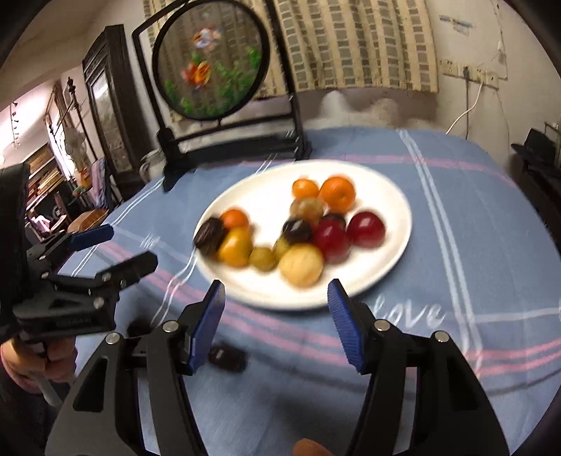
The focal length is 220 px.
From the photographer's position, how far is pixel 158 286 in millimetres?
236

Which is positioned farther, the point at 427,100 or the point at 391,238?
the point at 427,100

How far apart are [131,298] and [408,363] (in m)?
0.304

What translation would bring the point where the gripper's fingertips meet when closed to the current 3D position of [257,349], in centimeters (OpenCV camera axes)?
(-1.8, 6.5, 3.3)

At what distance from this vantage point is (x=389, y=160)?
330 millimetres

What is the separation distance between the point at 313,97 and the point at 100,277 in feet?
3.455

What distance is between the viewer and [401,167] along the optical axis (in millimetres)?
305

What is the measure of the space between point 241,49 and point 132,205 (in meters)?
0.430

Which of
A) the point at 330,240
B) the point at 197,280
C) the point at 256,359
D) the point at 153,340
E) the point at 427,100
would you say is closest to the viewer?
the point at 153,340

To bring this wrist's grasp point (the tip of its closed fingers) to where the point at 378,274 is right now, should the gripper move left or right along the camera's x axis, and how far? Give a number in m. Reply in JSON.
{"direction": "right", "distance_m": 0.078}

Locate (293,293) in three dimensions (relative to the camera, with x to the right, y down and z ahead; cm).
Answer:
(1.4, 5.9, 19.1)

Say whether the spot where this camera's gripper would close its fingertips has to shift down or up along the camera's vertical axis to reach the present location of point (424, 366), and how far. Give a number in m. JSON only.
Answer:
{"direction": "down", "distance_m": 0.017}

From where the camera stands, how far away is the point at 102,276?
101 millimetres

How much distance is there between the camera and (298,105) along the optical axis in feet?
1.157

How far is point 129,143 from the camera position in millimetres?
1157

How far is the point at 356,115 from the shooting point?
0.865 meters

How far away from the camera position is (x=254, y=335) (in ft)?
0.565

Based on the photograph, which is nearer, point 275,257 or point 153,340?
point 153,340

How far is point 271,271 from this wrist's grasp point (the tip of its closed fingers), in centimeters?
8.9

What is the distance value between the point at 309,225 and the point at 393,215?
10.9 cm

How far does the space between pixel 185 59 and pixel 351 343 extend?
0.534m

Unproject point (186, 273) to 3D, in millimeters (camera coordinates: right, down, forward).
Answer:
(-114, 54, 248)

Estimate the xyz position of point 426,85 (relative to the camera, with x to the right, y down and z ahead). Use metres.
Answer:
(0.578, -0.560, 0.542)

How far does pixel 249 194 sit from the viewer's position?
12.90 inches

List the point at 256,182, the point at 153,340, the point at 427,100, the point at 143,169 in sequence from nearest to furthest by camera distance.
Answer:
the point at 153,340 → the point at 256,182 → the point at 427,100 → the point at 143,169

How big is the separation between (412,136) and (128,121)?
5.319 feet

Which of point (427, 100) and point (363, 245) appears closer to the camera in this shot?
point (363, 245)
